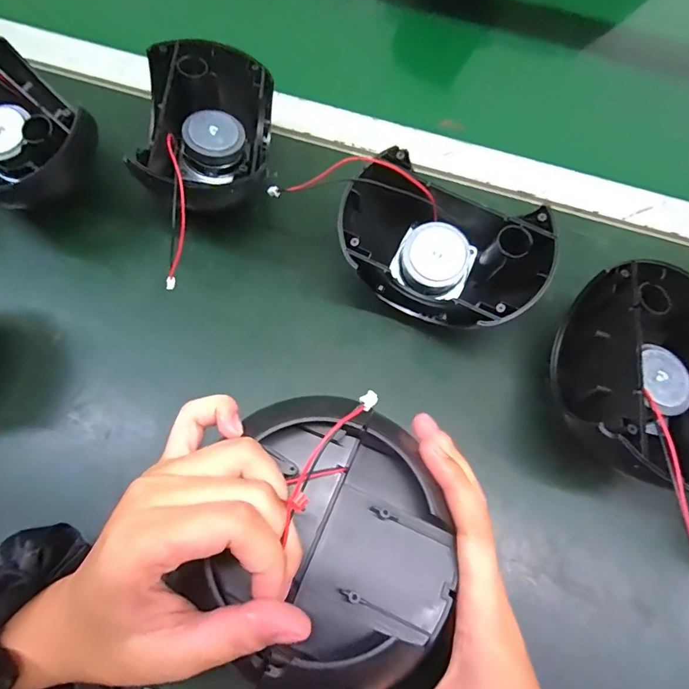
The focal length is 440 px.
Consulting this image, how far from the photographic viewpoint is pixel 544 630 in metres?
0.257

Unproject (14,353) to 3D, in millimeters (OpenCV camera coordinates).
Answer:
(-227, 6, 302)

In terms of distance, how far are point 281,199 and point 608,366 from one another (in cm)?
26.6

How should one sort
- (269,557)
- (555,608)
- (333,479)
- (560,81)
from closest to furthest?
(269,557)
(333,479)
(555,608)
(560,81)

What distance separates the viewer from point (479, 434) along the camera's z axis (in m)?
0.300

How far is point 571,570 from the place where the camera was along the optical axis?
270 mm

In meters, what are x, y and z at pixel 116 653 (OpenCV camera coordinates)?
(-0.083, 0.113, 0.160)

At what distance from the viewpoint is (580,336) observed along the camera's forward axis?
0.286 metres

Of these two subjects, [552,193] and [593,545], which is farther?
[552,193]

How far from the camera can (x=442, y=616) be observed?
0.188 metres

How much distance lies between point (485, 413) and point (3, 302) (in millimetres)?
358

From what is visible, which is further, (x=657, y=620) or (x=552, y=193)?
(x=552, y=193)

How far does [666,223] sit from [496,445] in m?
0.248

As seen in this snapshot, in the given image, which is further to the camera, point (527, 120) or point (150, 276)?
point (527, 120)

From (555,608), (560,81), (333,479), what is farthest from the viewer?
(560,81)

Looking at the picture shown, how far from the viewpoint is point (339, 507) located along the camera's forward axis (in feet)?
0.675

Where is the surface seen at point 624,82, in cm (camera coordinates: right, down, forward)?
(47.2, -44.2, 76.2)

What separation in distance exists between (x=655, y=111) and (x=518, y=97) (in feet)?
0.737

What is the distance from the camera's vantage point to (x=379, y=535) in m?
0.203

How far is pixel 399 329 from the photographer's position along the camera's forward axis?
32.6 cm

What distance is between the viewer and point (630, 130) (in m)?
0.793

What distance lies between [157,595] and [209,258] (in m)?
0.244

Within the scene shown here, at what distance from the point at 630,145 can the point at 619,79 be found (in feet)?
0.366
